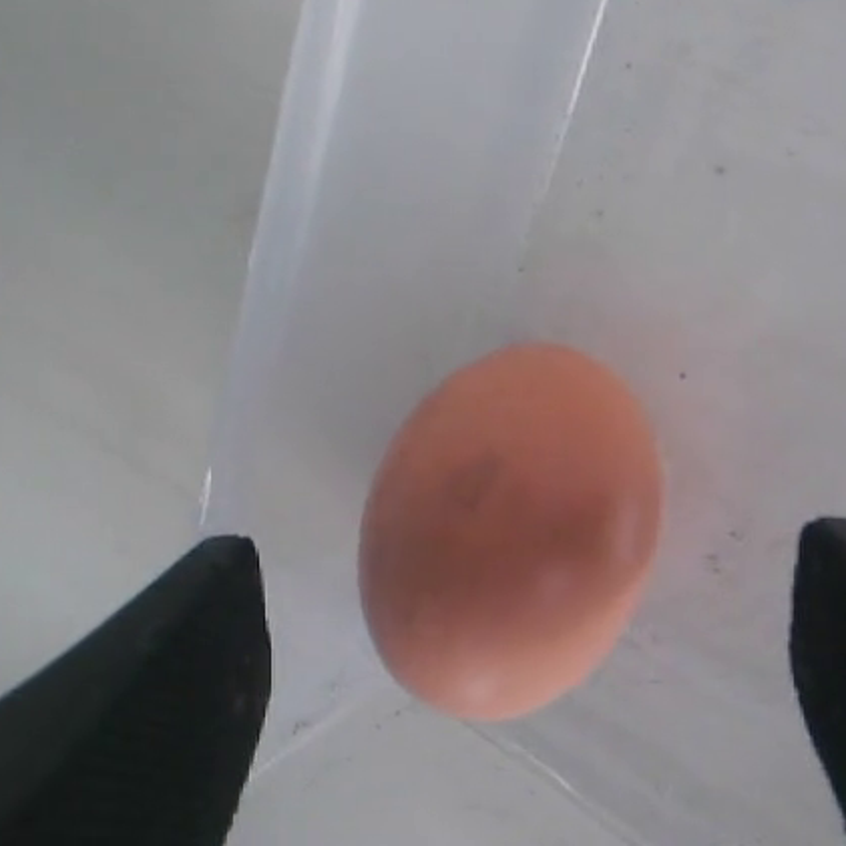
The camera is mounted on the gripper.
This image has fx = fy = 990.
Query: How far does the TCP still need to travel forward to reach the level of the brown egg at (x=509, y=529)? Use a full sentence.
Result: The forward distance from the fingertips along the gripper's pointing direction to the brown egg at (x=509, y=529) is 0.012 m.
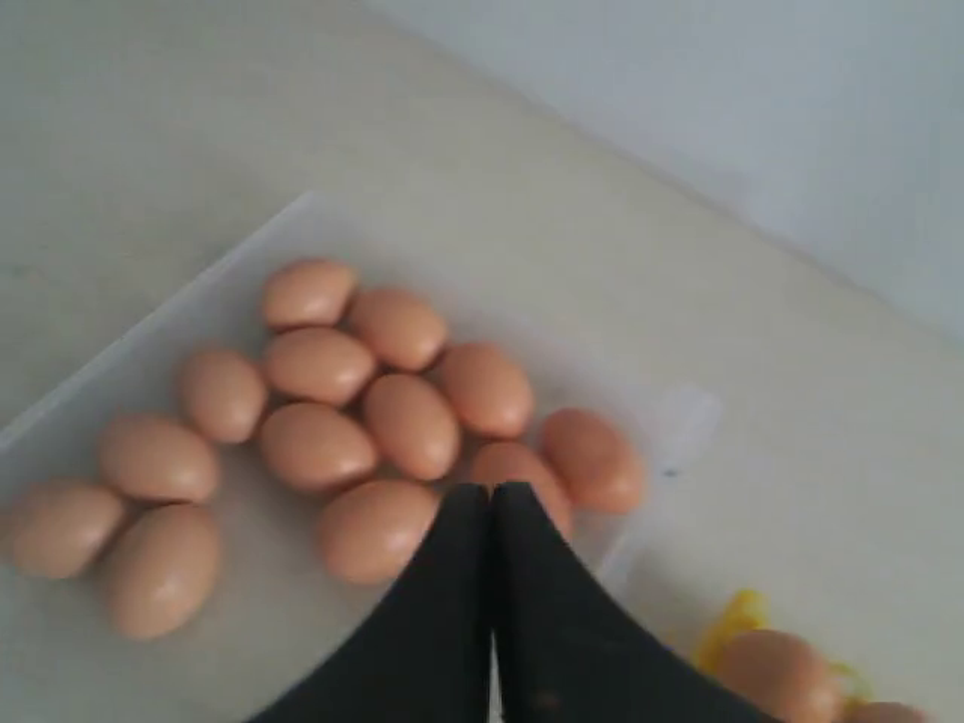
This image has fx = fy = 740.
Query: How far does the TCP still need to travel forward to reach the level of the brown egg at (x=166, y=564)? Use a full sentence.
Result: The forward distance from the fingertips along the gripper's pointing direction to the brown egg at (x=166, y=564) is 0.156 m.
